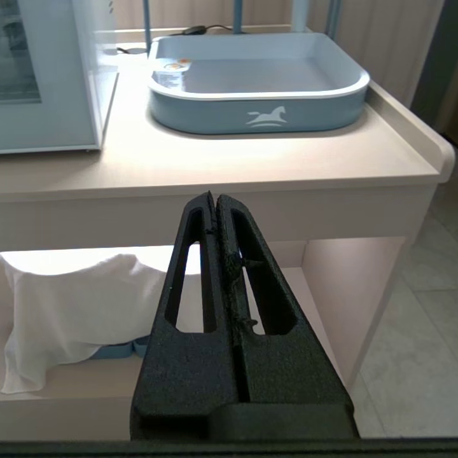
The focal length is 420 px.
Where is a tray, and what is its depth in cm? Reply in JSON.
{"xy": [263, 81], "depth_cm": 77.3}
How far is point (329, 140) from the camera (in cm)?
57.5
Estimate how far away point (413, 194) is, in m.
0.53
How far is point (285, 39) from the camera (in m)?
0.83
